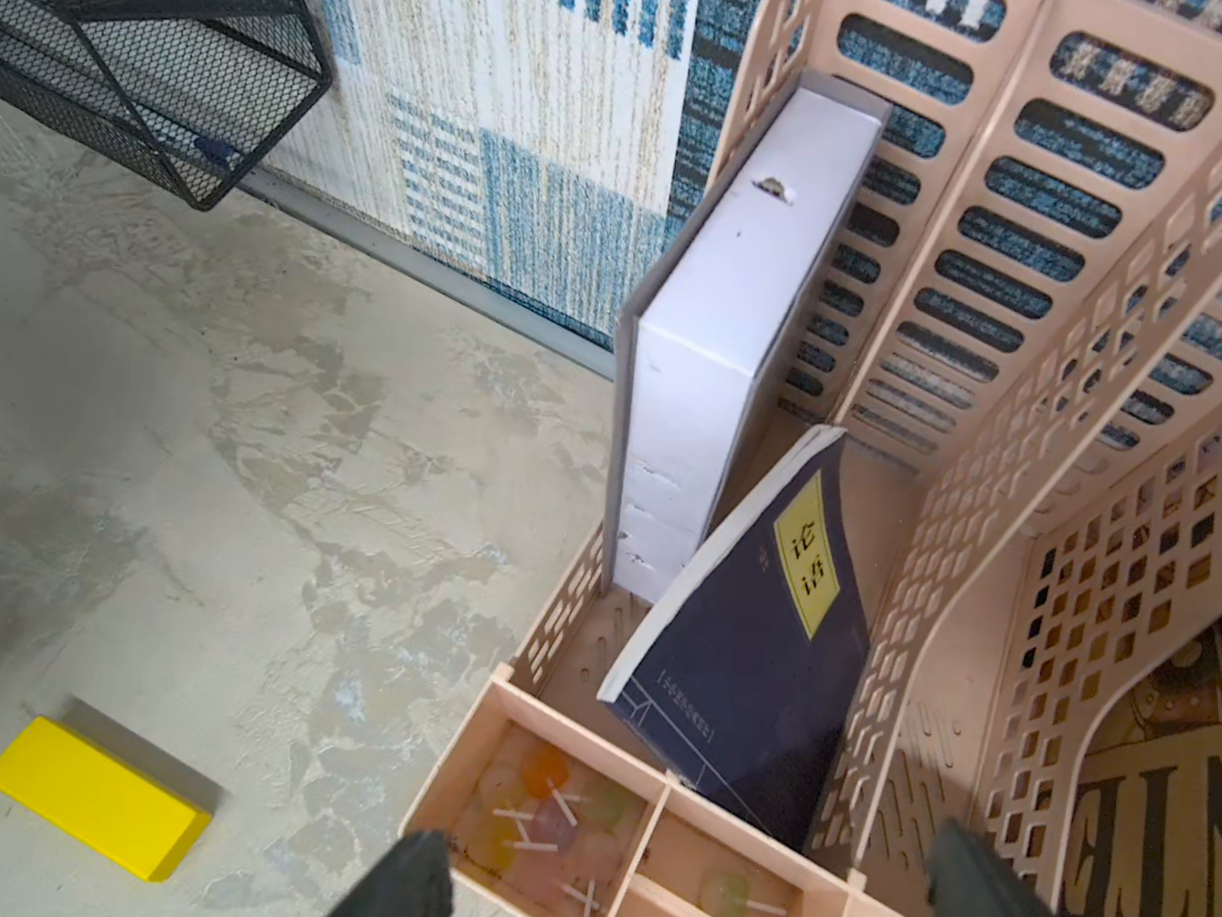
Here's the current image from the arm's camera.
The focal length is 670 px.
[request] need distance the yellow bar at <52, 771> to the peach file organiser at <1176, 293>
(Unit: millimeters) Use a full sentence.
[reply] The segment joining the yellow bar at <52, 771> and the peach file organiser at <1176, 293> has a length of 503 mm.
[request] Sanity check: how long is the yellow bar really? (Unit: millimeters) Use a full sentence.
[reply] The longest measurement of the yellow bar is around 96 mm.
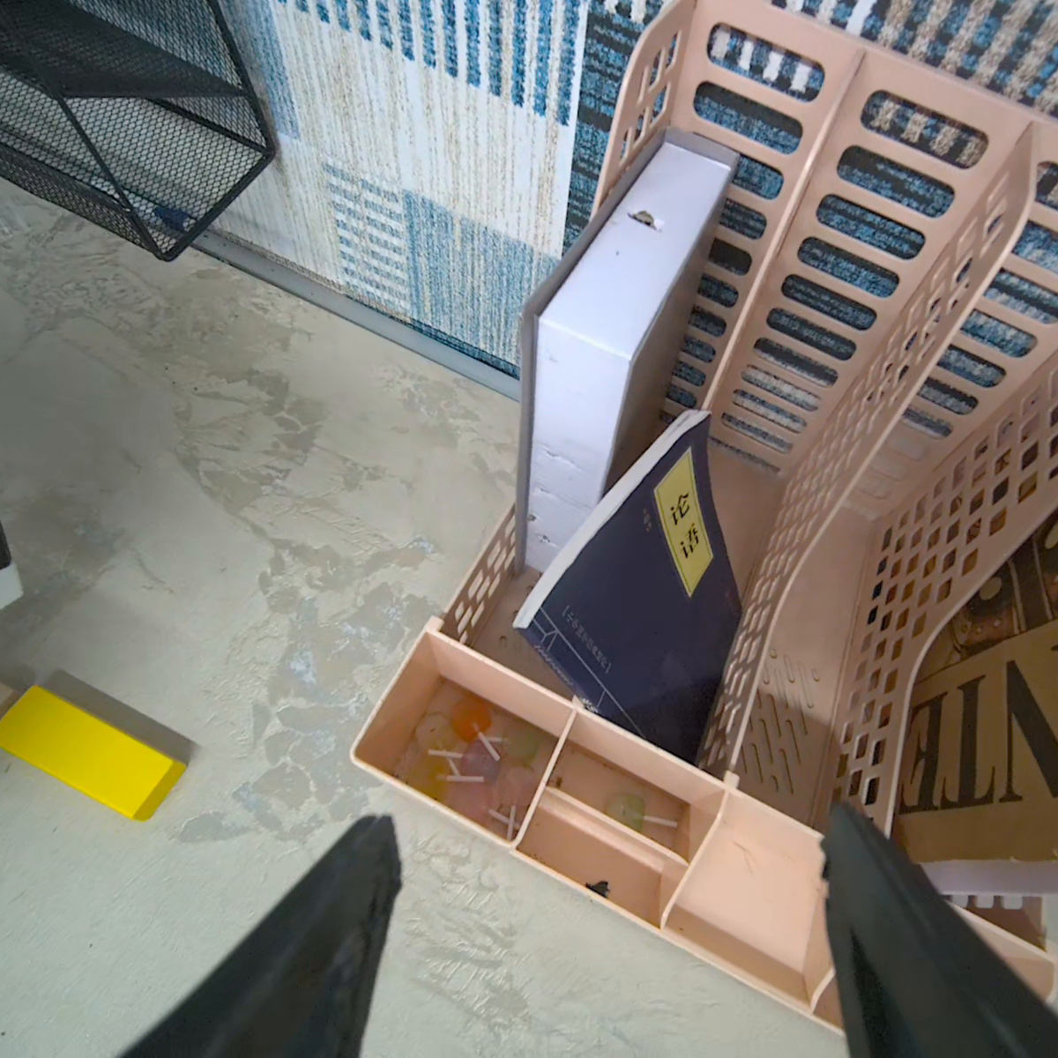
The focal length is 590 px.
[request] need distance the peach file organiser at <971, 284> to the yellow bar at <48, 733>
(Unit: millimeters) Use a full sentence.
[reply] The segment joining the peach file organiser at <971, 284> and the yellow bar at <48, 733> has a length of 499 mm.
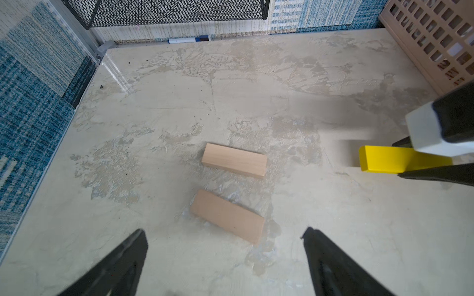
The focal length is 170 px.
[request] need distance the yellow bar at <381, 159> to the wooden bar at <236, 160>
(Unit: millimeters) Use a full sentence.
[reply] The segment joining the yellow bar at <381, 159> and the wooden bar at <236, 160> has a length of 180 mm.
